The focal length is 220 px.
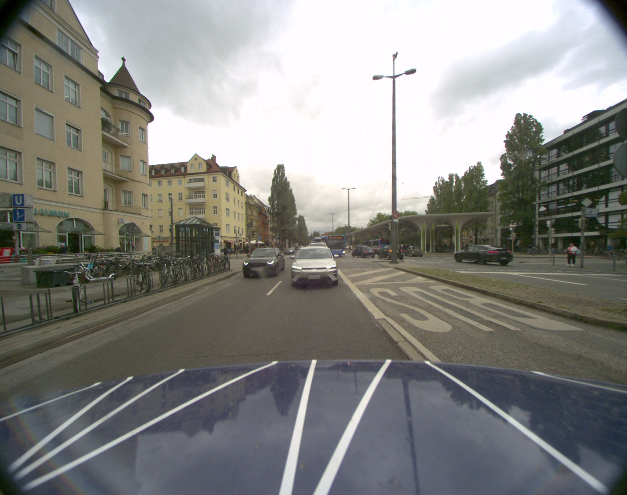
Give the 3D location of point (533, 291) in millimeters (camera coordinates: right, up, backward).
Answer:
(6666, -1273, -6706)

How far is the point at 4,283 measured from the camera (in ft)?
33.6

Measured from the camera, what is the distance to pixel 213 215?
156 feet

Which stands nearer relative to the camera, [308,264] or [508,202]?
[308,264]

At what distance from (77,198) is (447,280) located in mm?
27947

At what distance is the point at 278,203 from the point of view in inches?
2894

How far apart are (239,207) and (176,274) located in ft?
173

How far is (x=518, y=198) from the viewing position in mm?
44462

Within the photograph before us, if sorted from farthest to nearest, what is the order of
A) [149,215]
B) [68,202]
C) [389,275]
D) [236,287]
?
[149,215]
[68,202]
[389,275]
[236,287]

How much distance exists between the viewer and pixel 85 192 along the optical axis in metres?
19.4

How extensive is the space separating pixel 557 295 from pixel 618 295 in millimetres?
2909

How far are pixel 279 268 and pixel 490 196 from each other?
76264 millimetres

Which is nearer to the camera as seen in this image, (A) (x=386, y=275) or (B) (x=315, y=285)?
(B) (x=315, y=285)

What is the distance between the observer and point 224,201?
159ft

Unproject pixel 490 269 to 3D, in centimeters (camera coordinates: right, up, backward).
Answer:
(1122, -127, -1405)

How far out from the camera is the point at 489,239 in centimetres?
6518

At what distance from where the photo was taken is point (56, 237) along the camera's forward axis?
17164 mm

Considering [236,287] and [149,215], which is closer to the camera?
[236,287]

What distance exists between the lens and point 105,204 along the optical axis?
2120 cm

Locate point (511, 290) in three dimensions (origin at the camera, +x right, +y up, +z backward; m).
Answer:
(6.02, -1.25, -6.74)

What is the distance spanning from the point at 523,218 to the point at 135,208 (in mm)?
63994

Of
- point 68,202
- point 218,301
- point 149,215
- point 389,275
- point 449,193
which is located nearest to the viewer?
point 218,301

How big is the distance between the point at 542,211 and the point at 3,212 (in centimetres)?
7584
